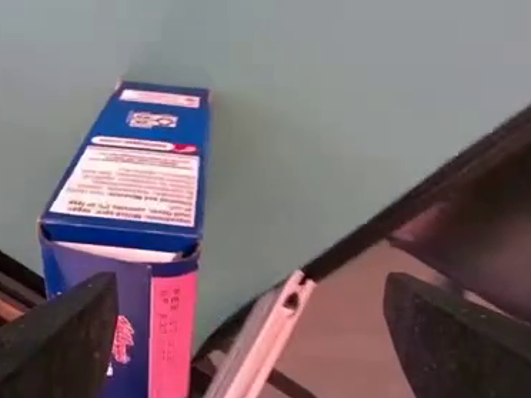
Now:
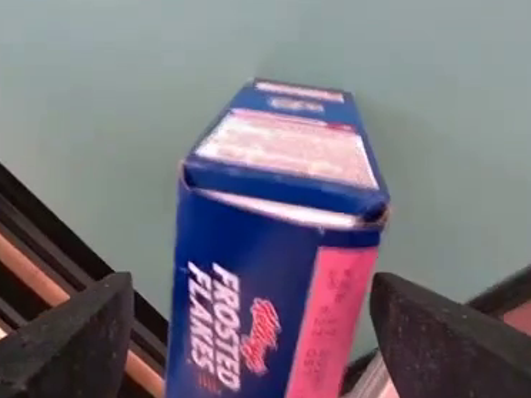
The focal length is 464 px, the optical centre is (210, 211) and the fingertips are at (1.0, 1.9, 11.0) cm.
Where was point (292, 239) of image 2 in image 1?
[130, 273]
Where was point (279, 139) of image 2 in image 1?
[125, 176]
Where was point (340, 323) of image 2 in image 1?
[179, 323]
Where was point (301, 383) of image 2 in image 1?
[158, 364]
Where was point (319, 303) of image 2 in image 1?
[159, 312]
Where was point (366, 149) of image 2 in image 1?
[199, 174]
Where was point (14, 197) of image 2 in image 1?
out of view
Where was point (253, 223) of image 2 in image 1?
[101, 262]
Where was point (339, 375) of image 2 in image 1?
[187, 355]
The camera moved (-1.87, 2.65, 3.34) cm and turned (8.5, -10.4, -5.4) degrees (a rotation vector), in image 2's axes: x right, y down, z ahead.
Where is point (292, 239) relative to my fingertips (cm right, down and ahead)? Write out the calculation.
Same point in image 1: (130, 273)
Lens distortion: small
Without the rotation = (130, 273) rotated by (-8.5, 10.4, 5.4) degrees = (205, 339)
Disparity in y = 339 - 239 = 100 px
Pixels from centre = 339 - 211 = 128 px
Depth = (focal length * move down - pixels from centre * move ahead) / disparity = (464 * 2.65 - 128 * 3.34) / 100 = (1229.6 - 427.52) / 100 = 802.08 / 100 = 8.0 cm
Right of the camera = (x - centre x) * depth / focal length = (292 - 210) * 8.0 / 464 = 1.4 cm
Down from the camera = (y - centre y) * depth / focal length = (239 - 211) * 8.0 / 464 = 0.5 cm
From the fingertips = (right, down, depth) - fingertips = (1.4, 0.5, 8.0) - (1.0, 1.9, 11.0) = (0.4, -1.4, -3.0) cm
Between the fingers? no
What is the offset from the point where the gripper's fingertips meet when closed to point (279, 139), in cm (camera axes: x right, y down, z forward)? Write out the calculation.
Same point in image 1: (125, 176)
Lens distortion: small
Without the rotation = (125, 176) rotated by (-8.5, 10.4, 5.4) degrees = (211, 241)
Disparity in y = 241 - 139 = 102 px
Pixels from centre = 241 - 211 = 30 px
Depth = (focal length * move down - pixels from centre * move ahead) / disparity = (464 * 2.65 - 30 * 3.34) / 102 = (1229.6 - 100.2) / 102 = 1129.4 / 102 = 11.1 cm
Right of the camera = (x - centre x) * depth / focal length = (279 - 210) * 11.1 / 464 = 1.7 cm
Down from the camera = (y - centre y) * depth / focal length = (139 - 211) * 11.1 / 464 = -1.7 cm
From the fingertips = (right, down, depth) - fingertips = (1.7, -1.7, 11.1) - (1.0, 1.9, 11.0) = (0.7, -3.6, 0.1) cm
Between the fingers? no
